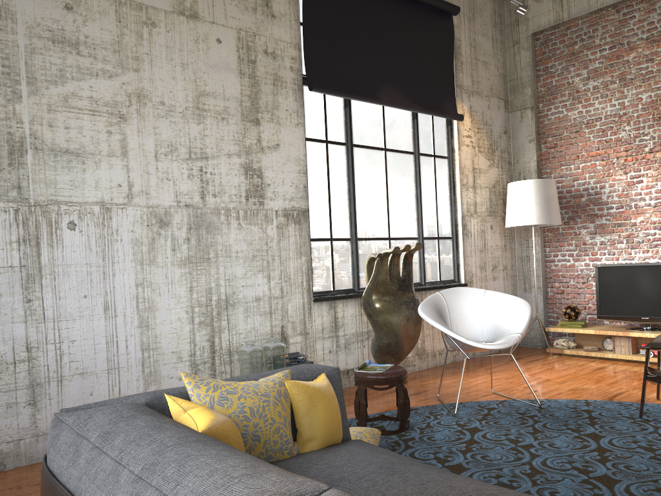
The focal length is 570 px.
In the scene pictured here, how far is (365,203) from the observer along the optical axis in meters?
6.41

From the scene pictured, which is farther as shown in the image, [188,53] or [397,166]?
[397,166]

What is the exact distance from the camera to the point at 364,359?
6.20m

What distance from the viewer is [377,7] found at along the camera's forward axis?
21.0ft

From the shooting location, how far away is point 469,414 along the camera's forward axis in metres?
4.76

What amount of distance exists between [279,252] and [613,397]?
331 cm

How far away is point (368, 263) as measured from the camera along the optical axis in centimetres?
575

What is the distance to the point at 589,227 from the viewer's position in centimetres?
750

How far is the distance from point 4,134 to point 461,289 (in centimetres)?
400

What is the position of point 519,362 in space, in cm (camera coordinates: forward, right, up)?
(697, 230, -117)

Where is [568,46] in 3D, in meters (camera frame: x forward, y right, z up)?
(7.60, 3.16, 2.91)

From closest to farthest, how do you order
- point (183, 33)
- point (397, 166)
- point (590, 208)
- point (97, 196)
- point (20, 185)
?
point (20, 185) → point (97, 196) → point (183, 33) → point (397, 166) → point (590, 208)

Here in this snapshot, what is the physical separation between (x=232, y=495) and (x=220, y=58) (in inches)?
183

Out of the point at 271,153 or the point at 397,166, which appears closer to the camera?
the point at 271,153

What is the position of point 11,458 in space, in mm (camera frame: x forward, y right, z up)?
(3977, -2219, -1337)

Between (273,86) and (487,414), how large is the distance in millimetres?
3576

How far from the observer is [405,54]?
6737mm

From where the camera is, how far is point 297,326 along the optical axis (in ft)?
18.4

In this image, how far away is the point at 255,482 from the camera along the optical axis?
49.4 inches

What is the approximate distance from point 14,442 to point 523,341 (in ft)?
21.3

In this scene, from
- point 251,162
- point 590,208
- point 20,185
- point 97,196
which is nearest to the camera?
point 20,185

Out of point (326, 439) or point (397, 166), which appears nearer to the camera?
point (326, 439)

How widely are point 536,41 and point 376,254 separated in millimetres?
4563
